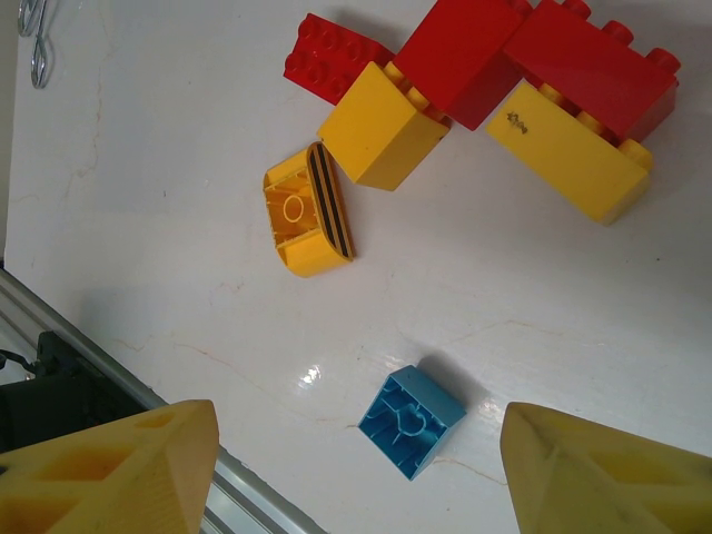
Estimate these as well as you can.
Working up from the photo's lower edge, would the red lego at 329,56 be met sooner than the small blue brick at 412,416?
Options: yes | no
no

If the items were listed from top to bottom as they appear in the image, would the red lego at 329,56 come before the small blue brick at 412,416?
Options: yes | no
yes

